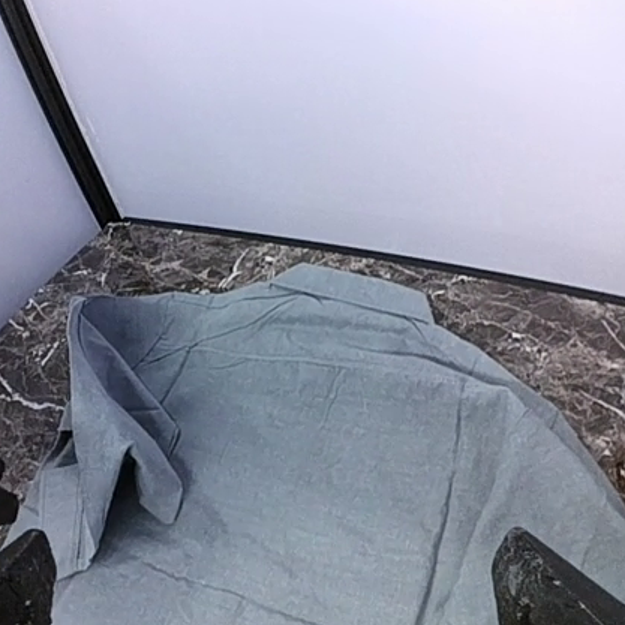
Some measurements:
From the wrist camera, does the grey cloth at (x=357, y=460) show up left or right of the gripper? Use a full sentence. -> From the hand's current position, the grey cloth at (x=357, y=460) is to the right.
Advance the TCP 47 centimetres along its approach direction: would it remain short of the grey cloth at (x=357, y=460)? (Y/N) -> N.
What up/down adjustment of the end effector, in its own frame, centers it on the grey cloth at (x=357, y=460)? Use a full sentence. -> In the gripper frame, the vertical correction needed to align with the grey cloth at (x=357, y=460) is 18.6 centimetres down.
